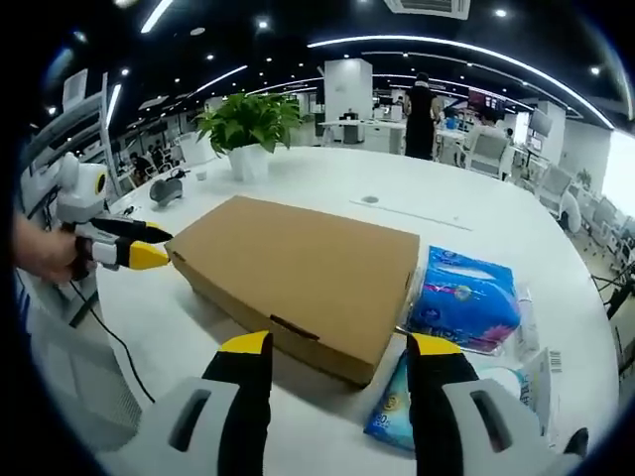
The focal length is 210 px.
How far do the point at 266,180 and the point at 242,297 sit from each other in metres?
0.576

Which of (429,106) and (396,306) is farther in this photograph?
(429,106)

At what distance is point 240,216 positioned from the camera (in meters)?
0.263

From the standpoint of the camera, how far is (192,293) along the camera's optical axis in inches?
10.43

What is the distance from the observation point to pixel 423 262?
31.3 centimetres

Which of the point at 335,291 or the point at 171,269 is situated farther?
the point at 171,269

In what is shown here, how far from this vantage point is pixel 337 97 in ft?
14.540

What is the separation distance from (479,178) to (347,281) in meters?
0.875

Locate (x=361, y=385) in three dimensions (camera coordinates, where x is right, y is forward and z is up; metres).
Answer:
(0.026, 0.162, -0.134)

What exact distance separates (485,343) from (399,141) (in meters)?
3.324

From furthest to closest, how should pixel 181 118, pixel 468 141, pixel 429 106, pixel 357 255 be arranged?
1. pixel 181 118
2. pixel 429 106
3. pixel 468 141
4. pixel 357 255

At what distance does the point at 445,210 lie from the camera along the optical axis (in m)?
0.457

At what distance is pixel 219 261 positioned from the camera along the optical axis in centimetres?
19.1

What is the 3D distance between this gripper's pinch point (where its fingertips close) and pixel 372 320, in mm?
15

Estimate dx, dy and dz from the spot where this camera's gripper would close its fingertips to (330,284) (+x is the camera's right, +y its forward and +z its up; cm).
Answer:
(-1.3, 2.3, 2.5)

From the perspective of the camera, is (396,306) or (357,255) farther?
(357,255)

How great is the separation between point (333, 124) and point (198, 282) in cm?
350.5

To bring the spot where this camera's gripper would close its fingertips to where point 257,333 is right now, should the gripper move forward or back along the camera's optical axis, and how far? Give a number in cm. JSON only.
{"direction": "back", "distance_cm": 2.5}

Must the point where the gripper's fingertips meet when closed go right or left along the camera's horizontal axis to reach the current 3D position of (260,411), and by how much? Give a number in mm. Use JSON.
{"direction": "left", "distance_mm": 38}

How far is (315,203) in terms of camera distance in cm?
49.0

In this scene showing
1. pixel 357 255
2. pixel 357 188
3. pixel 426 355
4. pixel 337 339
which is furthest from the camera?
pixel 357 188

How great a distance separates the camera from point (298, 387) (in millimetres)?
170

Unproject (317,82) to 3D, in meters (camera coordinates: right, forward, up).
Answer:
(-0.459, 4.740, 4.623)

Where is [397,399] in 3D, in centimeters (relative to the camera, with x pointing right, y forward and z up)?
(4.8, 12.0, -11.9)

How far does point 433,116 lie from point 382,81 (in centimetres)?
439.1

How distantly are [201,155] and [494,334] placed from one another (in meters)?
1.505

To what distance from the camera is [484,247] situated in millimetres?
338
